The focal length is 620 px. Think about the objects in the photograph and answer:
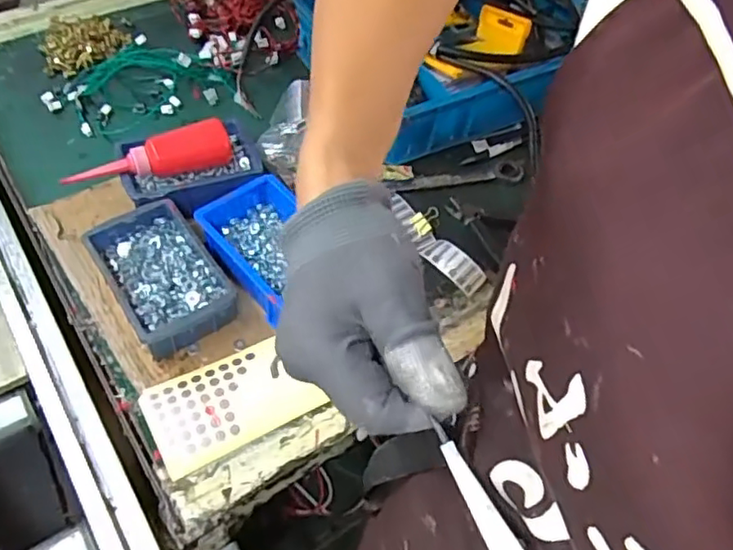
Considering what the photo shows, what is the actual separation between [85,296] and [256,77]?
14.86 inches

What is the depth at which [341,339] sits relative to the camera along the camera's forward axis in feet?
0.837

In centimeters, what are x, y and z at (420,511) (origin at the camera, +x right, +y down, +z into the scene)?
(2.9, 13.2, 35.7)

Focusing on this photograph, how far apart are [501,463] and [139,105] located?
2.254ft

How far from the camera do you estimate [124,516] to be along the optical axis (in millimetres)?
516

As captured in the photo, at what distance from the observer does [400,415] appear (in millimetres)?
262

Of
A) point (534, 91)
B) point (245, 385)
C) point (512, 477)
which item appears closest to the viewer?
point (512, 477)

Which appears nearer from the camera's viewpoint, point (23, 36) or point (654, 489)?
point (654, 489)

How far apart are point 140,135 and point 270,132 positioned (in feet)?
0.553

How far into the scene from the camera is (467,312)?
647 millimetres

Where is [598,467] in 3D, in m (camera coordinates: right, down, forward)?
(0.063, 0.052, 0.178)

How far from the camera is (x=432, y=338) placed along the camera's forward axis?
25.4 centimetres

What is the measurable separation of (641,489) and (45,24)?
37.82 inches

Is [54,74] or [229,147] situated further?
[54,74]

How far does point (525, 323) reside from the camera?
215 mm

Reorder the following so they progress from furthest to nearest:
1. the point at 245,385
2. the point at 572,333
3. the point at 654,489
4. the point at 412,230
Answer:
the point at 412,230 > the point at 245,385 > the point at 572,333 > the point at 654,489

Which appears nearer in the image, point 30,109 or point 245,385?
point 245,385

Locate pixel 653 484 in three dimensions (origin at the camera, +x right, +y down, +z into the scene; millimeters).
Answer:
(69, 51, 158)

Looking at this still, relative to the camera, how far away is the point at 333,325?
252mm

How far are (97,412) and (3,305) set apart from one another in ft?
0.520

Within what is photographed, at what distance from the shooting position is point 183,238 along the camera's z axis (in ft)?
2.006

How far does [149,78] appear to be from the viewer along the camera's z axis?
31.28 inches

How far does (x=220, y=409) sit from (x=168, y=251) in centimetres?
17.2
